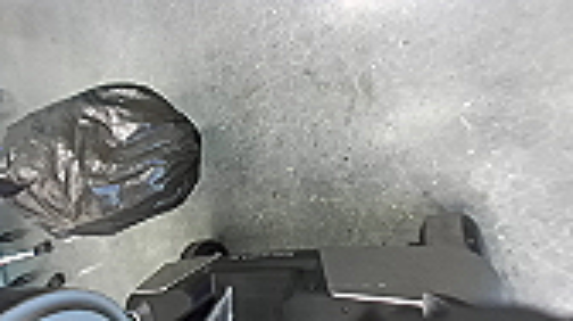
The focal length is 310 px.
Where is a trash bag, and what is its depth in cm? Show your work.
Position in the image: (110, 162)
Edge pixels: (71, 95), (126, 224)
Apparent span = √((126 - 71)² + (224 - 95)²) = 140 px
True span ≈ 23.2 cm
Distance = focal length · true span / apparent span = 310 · 23.2 / 140 = 51.4 cm
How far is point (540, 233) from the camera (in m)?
0.47
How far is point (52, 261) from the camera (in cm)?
148.3
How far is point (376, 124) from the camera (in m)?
0.58
